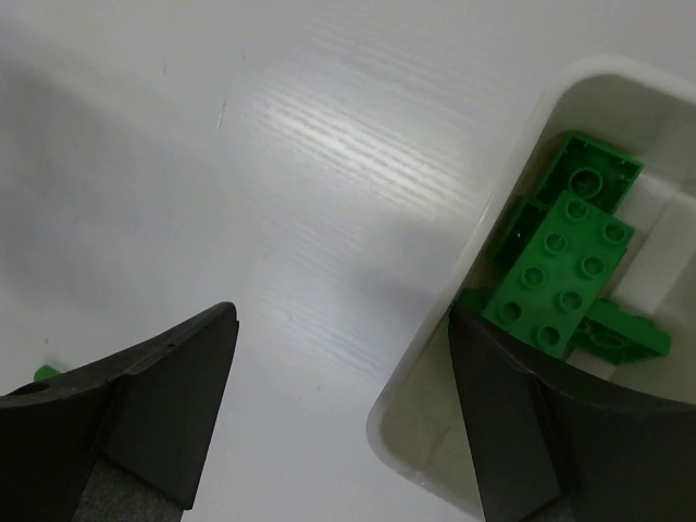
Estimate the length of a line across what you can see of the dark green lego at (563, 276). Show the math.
Physical span ≈ 3.2 cm
Opposite edges: (522, 251), (596, 297)
Apparent span = √((596 - 522)² + (297 - 251)²) = 87 px
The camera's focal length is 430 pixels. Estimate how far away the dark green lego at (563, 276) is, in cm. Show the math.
Depth = focal length × physical span / apparent span = 430 × 3.2 / 87 = 15.8 cm
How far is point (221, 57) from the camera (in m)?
0.236
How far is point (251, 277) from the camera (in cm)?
25.3
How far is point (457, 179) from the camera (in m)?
0.212
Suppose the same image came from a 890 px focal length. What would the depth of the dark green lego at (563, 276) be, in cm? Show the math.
Depth = focal length × physical span / apparent span = 890 × 3.2 / 87 = 32.7 cm
